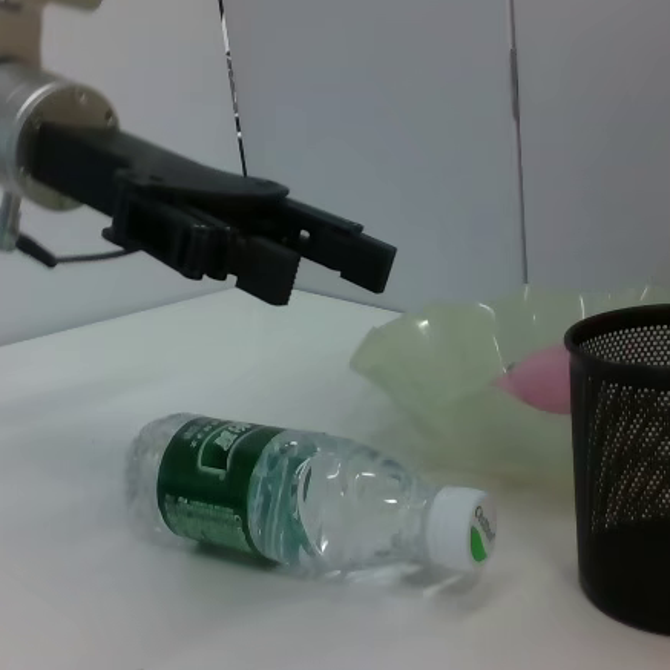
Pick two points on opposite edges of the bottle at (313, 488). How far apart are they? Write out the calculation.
Actual size ≈ 5.8 cm
Endpoints: (295, 568), (325, 436)
Size in pixels = √((325 − 295)² + (568 − 436)²) = 135 px
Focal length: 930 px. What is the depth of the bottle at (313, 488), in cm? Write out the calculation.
Distance = focal length × actual size / size in pixels = 930 × 5.8 / 135 = 40.0 cm
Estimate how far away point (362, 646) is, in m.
0.357
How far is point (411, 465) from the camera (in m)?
0.513
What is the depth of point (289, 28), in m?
0.853
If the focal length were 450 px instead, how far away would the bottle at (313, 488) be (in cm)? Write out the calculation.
Distance = focal length × actual size / size in pixels = 450 × 5.8 / 135 = 19.3 cm
